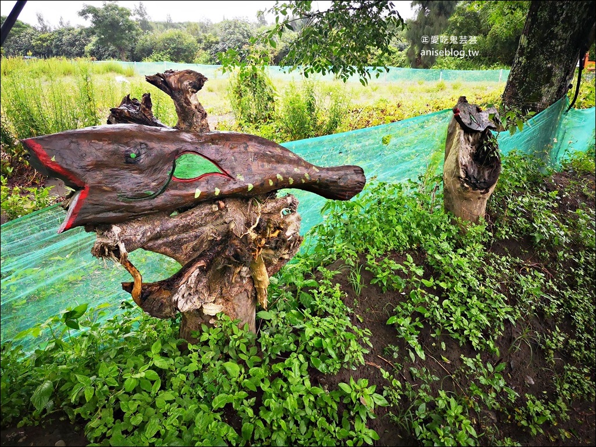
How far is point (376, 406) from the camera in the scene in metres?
2.07

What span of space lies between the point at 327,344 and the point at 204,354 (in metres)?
0.66

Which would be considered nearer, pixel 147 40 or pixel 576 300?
pixel 576 300

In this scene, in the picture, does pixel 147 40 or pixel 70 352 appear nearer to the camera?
pixel 70 352

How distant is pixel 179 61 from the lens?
1082 centimetres

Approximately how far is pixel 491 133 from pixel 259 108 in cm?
469

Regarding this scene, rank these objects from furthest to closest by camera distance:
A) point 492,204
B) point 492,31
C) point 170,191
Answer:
1. point 492,31
2. point 492,204
3. point 170,191

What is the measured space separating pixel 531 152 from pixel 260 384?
4.64 meters

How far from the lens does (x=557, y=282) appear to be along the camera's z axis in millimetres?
3385

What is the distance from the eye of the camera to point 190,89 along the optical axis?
1707 mm

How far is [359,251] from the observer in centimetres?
292

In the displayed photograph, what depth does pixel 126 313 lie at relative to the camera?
2.21m

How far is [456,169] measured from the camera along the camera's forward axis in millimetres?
3303

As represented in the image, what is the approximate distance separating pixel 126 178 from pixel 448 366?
2.21 meters

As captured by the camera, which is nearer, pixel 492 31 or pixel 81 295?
pixel 81 295

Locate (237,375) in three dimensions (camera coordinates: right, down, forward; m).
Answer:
(-0.29, 0.73, 1.80)

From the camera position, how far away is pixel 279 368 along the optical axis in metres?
1.88

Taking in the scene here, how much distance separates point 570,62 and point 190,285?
509 cm

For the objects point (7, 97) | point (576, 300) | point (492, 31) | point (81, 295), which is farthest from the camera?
point (492, 31)

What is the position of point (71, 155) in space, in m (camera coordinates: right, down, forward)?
(-0.80, -0.24, 1.32)

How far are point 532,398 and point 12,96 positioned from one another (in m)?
7.11

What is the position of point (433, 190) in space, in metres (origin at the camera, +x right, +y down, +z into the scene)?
(1.37, -0.34, 3.77)

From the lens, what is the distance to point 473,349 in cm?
259
